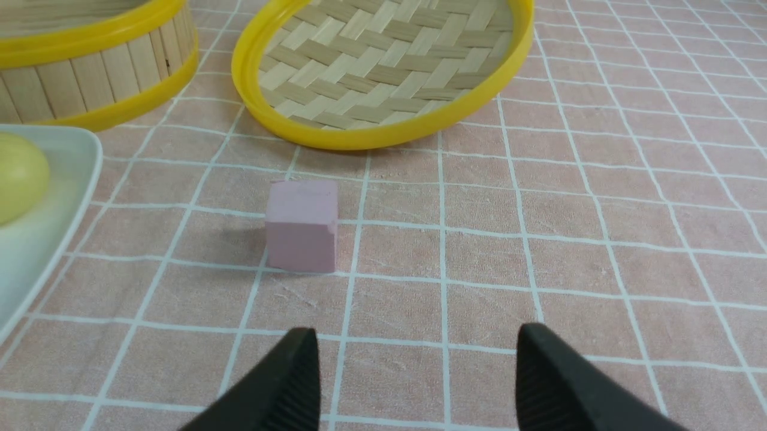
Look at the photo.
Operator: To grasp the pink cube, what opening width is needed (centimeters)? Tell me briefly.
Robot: To fit around the pink cube, the fingers should spread 3.5 cm.
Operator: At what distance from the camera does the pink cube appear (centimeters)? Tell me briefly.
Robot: In camera coordinates, the pink cube has a depth of 27.2 cm.
